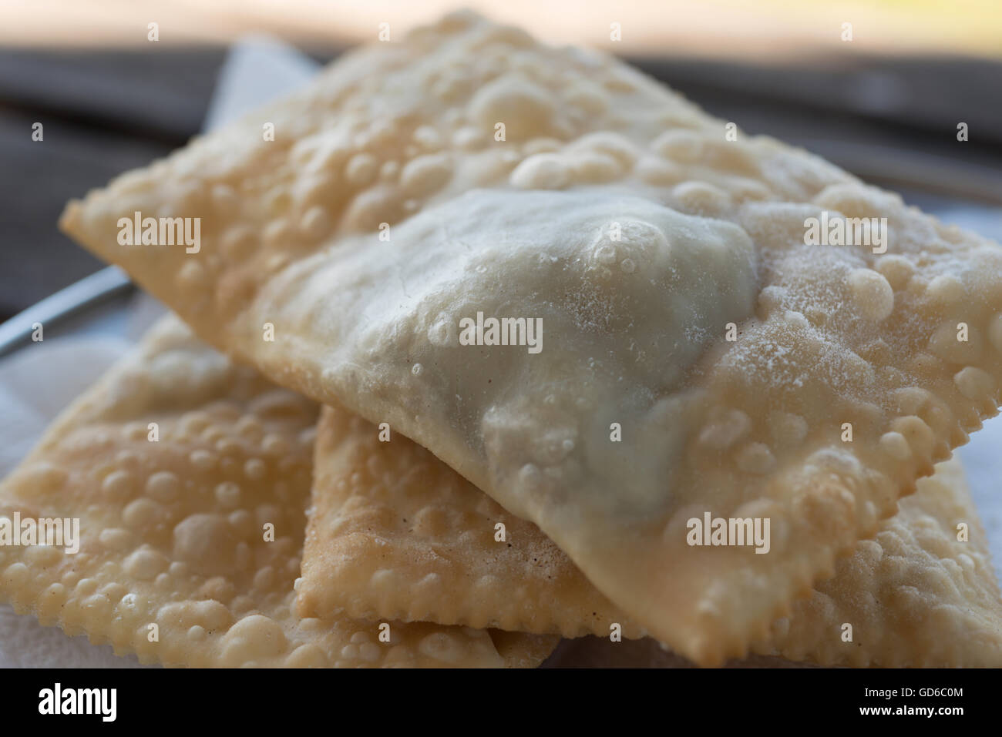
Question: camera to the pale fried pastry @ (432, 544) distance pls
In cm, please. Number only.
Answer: 20.2

